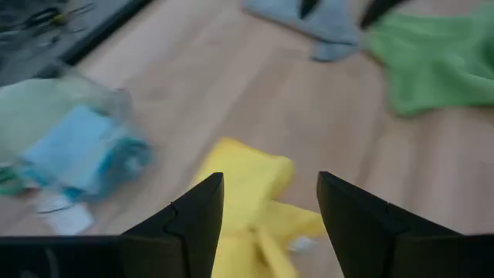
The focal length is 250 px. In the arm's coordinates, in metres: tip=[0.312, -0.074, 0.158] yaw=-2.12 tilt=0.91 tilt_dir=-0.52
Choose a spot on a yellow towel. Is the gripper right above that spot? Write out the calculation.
Yellow towel: at (265, 223)
Spot straight below the gripper: (267, 241)
Offset right in the image ~ -0.001 m
Offset up in the image ~ 0.017 m
Image right, in the arm's axes = (cos(yaw), sin(yaw)) = (cos(-2.12), sin(-2.12)) = (-0.522, -0.853)
Image up, in the arm's axes = (-sin(yaw), cos(yaw)) = (0.853, -0.522)
Move = offset right * image right + offset up * image up = -0.001 * (-0.522, -0.853) + 0.017 * (0.853, -0.522) = (0.015, -0.008) m
New position = tip + move = (0.312, -0.074) + (0.015, -0.008) = (0.327, -0.082) m
Length of the move = sqrt(0.015**2 + (-0.008)**2) = 0.017 m
Lined up (within 0.02 m)? 0.017 < 0.02, so yes
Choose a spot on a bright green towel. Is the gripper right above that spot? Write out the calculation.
Bright green towel: at (433, 50)
Spot straight below the gripper: (267, 241)
Offset right in the image ~ 0.247 m
Offset up in the image ~ 0.254 m
Image right, in the arm's axes = (cos(yaw), sin(yaw)) = (cos(-2.12), sin(-2.12)) = (-0.522, -0.853)
Image up, in the arm's axes = (-sin(yaw), cos(yaw)) = (0.853, -0.522)
Move = offset right * image right + offset up * image up = 0.247 * (-0.522, -0.853) + 0.254 * (0.853, -0.522) = (0.088, -0.343) m
New position = tip + move = (0.312, -0.074) + (0.088, -0.343) = (0.400, -0.417) m
Length of the move = sqrt(0.088**2 + (-0.343)**2) = 0.354 m
Lined up (within 0.02 m)? 0.354 >= 0.02, so no
